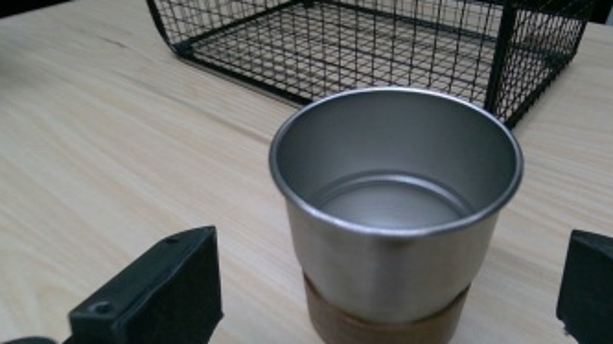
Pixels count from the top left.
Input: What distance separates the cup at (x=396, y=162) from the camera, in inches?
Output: 6.9 inches
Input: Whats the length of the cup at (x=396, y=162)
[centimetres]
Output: 10.5 centimetres
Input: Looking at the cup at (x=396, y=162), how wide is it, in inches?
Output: 2.8 inches
